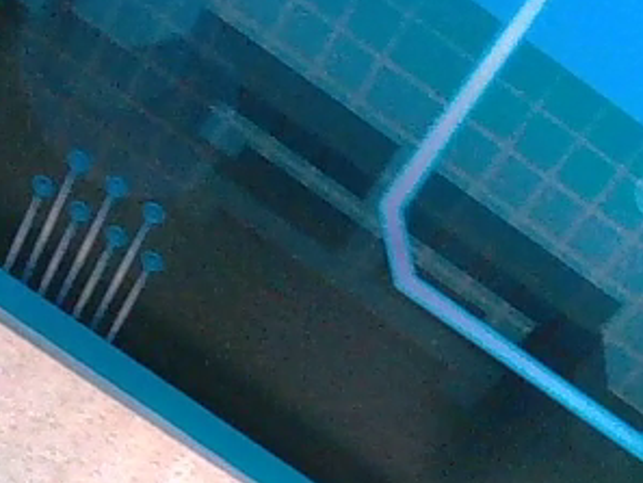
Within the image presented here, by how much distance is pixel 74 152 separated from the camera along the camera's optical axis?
2.299 ft

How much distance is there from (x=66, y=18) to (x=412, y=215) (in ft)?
0.985

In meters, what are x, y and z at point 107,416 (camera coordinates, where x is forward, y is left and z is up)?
(0.670, 0.171, -0.141)

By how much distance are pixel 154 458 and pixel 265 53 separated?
0.322 meters

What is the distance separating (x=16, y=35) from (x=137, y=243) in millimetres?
183

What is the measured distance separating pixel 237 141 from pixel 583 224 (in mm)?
265

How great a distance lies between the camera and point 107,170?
0.698m

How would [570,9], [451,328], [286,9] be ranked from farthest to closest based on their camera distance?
[451,328], [286,9], [570,9]

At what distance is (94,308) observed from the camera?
0.749 meters

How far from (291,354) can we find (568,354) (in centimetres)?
22.7

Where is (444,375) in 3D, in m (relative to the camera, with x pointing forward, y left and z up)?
(0.676, -0.101, -0.109)

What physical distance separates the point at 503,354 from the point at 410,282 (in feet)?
0.305

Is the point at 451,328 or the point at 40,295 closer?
the point at 451,328

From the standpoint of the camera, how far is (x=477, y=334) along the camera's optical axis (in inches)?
25.84

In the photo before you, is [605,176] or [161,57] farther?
[161,57]

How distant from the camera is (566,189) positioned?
0.599 meters

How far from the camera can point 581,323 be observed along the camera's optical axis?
24.80 inches

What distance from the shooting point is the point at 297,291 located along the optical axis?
688 millimetres

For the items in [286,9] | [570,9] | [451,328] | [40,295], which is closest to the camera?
[570,9]

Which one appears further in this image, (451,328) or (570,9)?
(451,328)

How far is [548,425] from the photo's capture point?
665 millimetres

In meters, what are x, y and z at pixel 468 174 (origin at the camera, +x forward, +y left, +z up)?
(0.615, -0.107, 0.047)

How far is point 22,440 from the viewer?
61.0 centimetres
